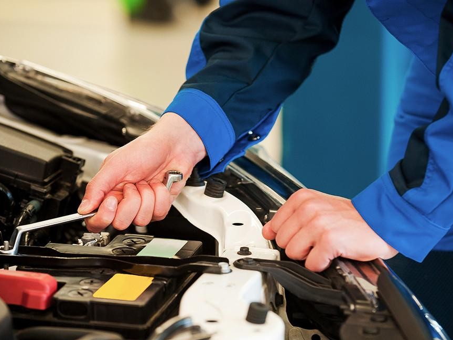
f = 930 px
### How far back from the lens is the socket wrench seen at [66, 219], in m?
1.180 metres.

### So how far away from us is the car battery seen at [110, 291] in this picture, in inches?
40.1 inches.

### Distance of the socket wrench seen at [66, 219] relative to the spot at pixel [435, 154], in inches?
18.2 inches.

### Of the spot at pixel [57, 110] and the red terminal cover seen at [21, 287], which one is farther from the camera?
The spot at pixel [57, 110].

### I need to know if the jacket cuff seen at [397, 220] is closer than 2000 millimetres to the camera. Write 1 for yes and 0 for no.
1

